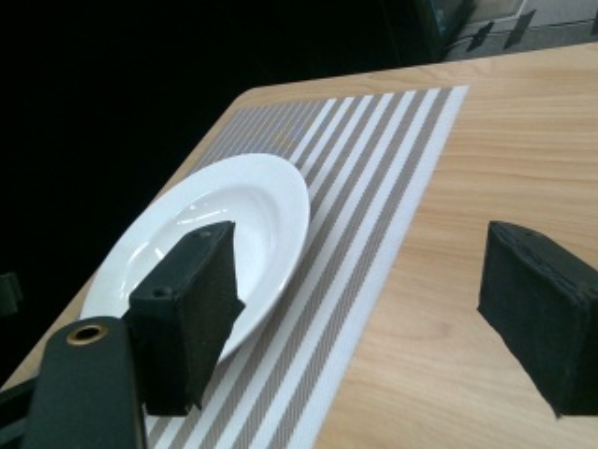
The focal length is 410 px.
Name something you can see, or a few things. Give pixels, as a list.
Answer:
- plate [240,214]

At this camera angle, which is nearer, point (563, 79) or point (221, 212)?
point (563, 79)

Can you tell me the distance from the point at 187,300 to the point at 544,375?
68 mm

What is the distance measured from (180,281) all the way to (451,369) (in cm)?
17.1

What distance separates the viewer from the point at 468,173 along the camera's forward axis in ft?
0.89

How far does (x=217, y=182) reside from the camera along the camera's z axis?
1.212ft

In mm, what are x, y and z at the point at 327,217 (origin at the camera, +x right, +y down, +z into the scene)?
(23, -5, 314)

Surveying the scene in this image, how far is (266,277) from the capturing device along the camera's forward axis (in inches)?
10.47

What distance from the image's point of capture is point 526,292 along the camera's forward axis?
0.08 metres

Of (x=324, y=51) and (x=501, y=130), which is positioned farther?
(x=324, y=51)

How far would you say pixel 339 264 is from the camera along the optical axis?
0.916 feet

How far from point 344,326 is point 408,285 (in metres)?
0.05

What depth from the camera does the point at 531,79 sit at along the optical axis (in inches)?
11.65

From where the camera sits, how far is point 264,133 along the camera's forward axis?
0.45m

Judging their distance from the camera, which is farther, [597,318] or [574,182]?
[574,182]

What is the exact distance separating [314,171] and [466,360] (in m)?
0.21

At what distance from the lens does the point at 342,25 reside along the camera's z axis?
1273 mm

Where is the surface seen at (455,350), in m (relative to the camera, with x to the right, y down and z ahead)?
(0.081, 0.065, 0.204)
